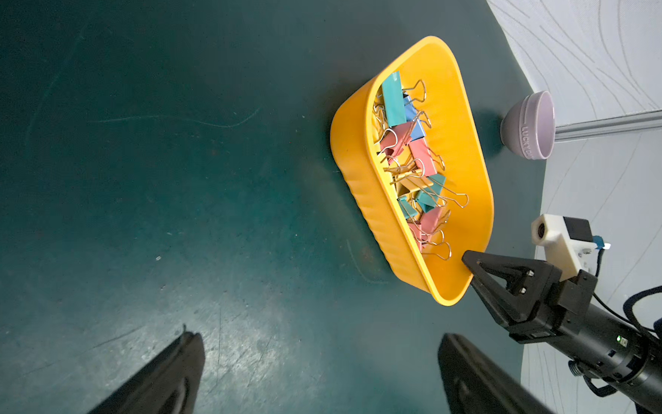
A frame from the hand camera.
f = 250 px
The distance from the camera to point column 424, row 252 is 32.9 cm.
Along the camera's viewing axis, the lilac bowl at column 526, row 128 is 43.4 cm out.
The camera sees point column 82, row 141 at a depth of 13.7 cm.
The scene depth at point column 551, row 218 is 29.3 cm.
